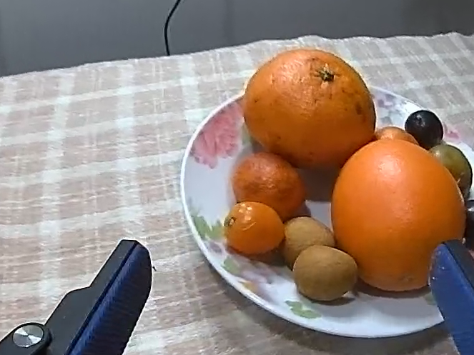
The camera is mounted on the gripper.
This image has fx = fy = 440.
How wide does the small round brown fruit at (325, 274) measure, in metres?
roughly 0.027 m

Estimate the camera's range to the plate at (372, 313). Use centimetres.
It's about 18.0 cm away.

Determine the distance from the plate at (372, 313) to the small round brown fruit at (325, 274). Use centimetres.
approx 3.1 cm

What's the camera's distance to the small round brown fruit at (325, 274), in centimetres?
17.5 cm.

